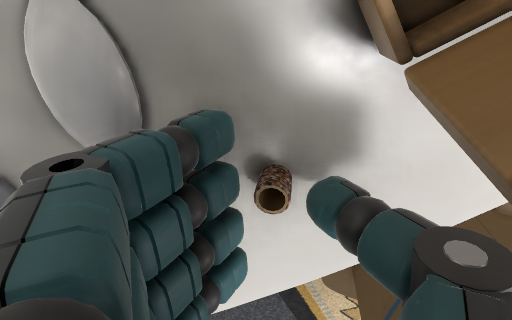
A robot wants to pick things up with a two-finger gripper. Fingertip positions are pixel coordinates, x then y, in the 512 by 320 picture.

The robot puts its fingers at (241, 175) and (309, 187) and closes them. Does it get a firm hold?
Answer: Yes

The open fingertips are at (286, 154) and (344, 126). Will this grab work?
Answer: No

